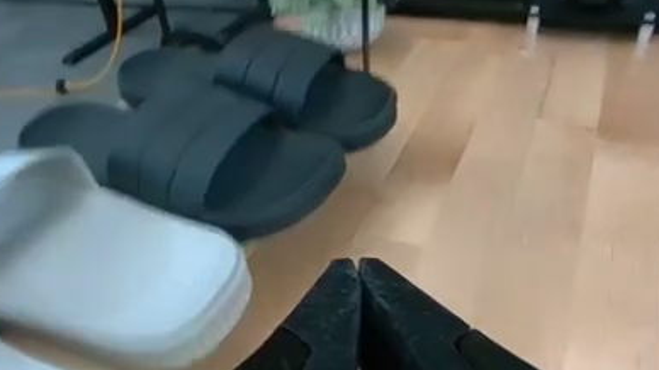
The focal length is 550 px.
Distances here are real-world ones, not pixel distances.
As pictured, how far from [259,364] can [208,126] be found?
27.7 cm

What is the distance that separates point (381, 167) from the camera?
44.8cm

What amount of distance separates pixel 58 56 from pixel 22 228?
3116 millimetres

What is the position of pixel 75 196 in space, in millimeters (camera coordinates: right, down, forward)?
(-156, 7, 328)

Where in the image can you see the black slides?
[218,155]

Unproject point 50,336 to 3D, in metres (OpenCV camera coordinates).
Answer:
(-0.136, 0.074, 0.258)

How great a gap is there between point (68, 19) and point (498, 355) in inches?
156.58

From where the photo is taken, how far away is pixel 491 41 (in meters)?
0.610

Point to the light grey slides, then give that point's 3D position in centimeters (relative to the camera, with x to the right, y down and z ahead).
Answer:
(48, 263), at (-15.2, 4.3, 28.8)

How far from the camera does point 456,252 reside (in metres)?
0.367

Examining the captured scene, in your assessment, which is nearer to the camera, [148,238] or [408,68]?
[148,238]

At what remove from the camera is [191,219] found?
31.0 cm

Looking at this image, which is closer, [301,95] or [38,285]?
[38,285]

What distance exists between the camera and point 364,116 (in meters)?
0.375

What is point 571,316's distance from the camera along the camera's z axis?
1.051 ft

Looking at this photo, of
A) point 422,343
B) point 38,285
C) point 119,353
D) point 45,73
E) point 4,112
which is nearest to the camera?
point 422,343

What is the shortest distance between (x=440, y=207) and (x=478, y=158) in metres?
0.069

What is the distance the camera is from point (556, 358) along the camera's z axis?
11.82 inches

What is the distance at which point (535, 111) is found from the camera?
49.5 cm
